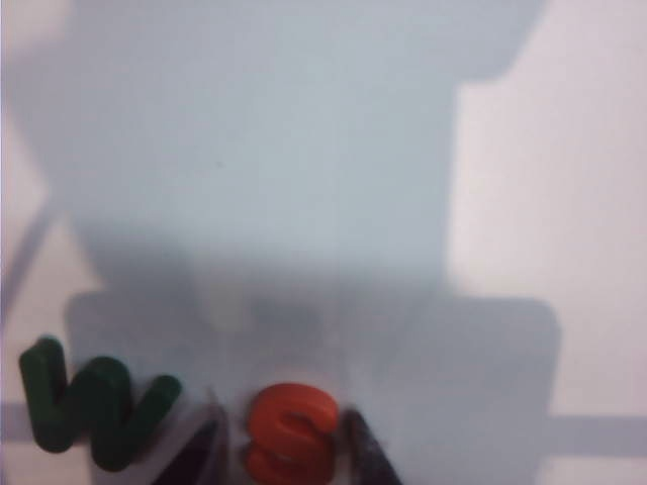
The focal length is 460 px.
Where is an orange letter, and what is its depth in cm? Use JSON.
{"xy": [293, 416], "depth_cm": 9.6}
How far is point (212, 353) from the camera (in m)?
0.095
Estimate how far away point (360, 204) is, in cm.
8.6
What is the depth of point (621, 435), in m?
0.097
